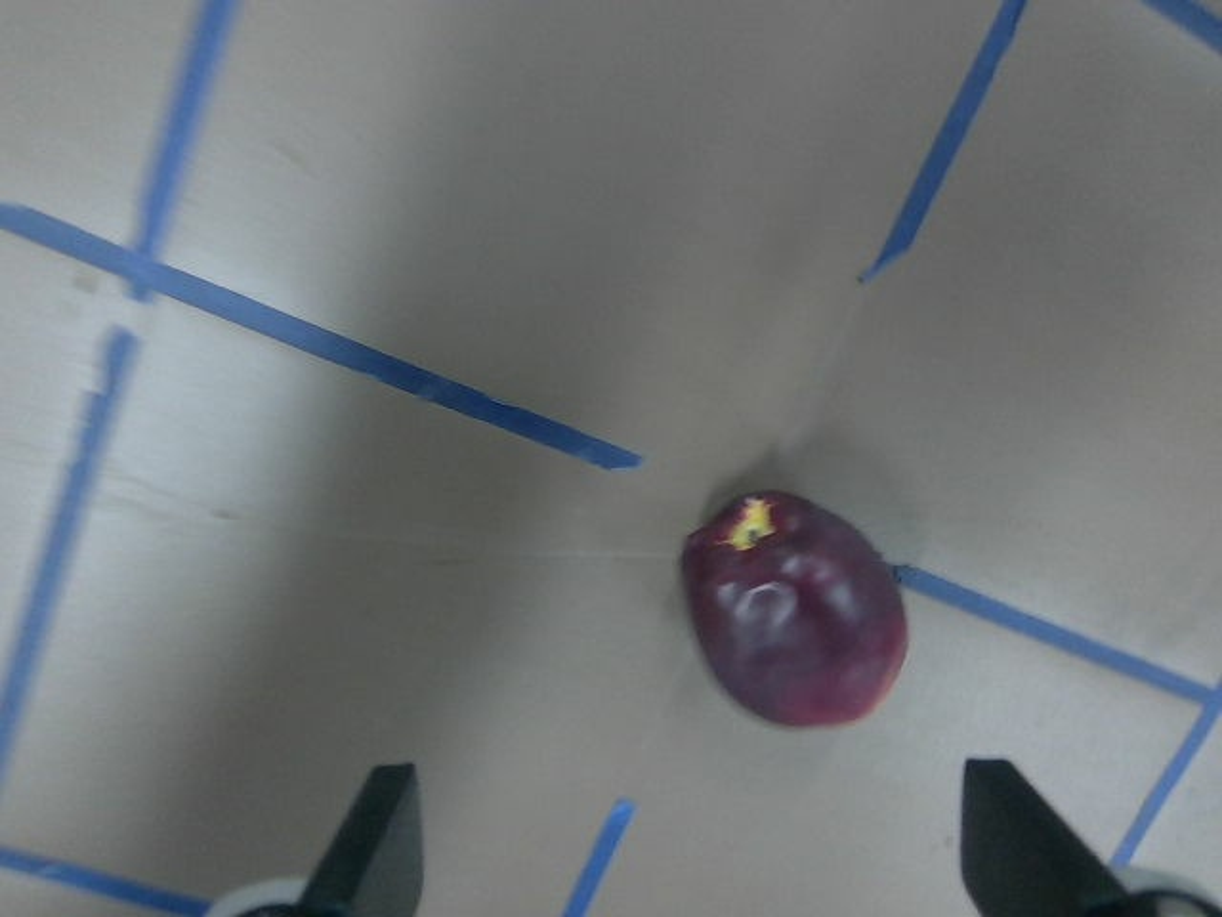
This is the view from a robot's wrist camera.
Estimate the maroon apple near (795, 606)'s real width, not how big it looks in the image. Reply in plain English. From the image, the width of the maroon apple near (795, 606) is estimated at 3.1 in.
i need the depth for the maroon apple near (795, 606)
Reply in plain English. The distance from the camera to the maroon apple near (795, 606) is 12.6 in.
